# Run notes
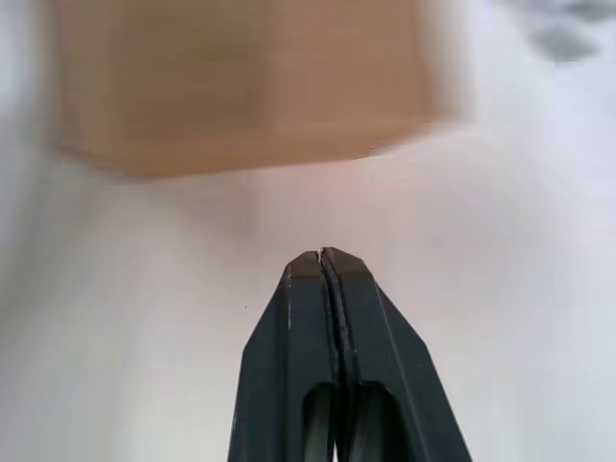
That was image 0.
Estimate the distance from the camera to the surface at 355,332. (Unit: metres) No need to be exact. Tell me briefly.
Somewhere near 0.06 meters.

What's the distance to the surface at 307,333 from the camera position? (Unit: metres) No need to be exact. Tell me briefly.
0.06 meters, roughly.

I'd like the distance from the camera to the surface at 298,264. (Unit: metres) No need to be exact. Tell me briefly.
It's about 0.08 meters away.

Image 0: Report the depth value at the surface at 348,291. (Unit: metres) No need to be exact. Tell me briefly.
Somewhere near 0.07 meters.

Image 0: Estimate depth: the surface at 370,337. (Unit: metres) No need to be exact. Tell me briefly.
Close to 0.06 meters.

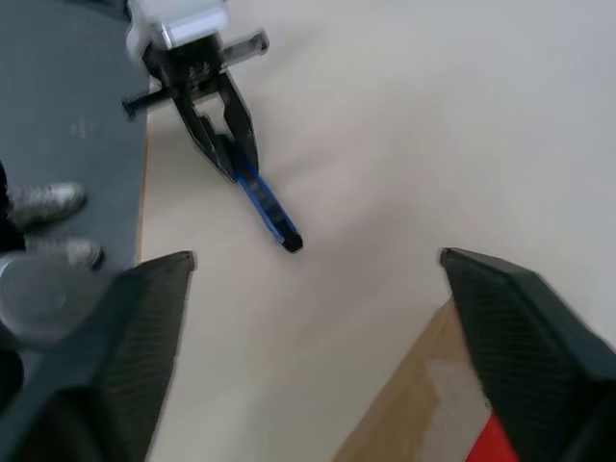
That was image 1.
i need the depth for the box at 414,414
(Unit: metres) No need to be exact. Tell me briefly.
0.16 meters or so.

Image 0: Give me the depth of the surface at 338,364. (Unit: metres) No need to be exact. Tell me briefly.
About 0.06 meters from the camera.

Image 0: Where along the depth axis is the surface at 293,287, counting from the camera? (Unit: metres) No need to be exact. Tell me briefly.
About 0.07 meters from the camera.

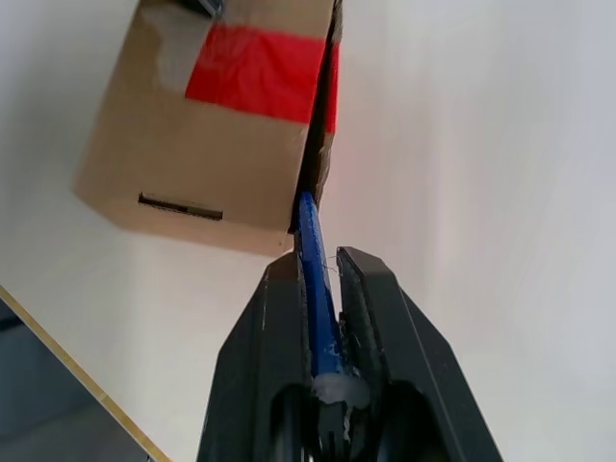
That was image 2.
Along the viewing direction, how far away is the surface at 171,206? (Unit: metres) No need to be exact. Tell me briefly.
Approximately 0.14 meters.

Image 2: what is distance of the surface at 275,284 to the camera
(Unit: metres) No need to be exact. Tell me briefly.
Looks like 0.07 meters.

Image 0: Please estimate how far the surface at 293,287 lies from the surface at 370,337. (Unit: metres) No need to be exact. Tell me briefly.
Just about 0.02 meters.

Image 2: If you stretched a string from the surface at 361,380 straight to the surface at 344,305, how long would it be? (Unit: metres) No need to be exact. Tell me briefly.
About 0.02 meters, straight-line.

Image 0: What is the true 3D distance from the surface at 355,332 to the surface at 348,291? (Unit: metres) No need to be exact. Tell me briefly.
I'd say 0.01 meters.

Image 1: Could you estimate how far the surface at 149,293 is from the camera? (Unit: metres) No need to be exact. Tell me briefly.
Roughly 0.07 meters.

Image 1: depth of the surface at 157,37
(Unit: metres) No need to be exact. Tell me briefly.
Estimated at 0.22 meters.

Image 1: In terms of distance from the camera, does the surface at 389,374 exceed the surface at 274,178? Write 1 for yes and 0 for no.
0

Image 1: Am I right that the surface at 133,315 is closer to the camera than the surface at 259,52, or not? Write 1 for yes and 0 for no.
1

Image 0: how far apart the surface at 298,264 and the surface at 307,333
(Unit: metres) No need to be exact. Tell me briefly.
About 0.02 meters.

